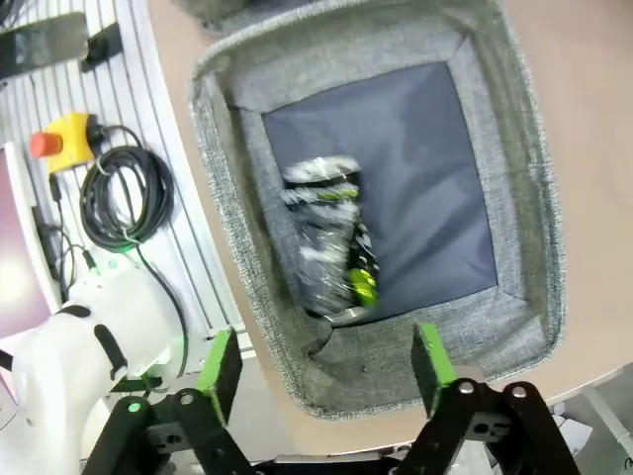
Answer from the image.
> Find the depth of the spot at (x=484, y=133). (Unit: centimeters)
26.3 cm
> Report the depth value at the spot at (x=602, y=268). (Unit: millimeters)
291 mm
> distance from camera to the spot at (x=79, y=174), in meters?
0.473 m
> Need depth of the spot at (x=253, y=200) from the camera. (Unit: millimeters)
288 mm
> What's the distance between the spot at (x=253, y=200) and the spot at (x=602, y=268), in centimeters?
35.5 cm
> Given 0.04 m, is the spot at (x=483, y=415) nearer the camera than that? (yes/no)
no
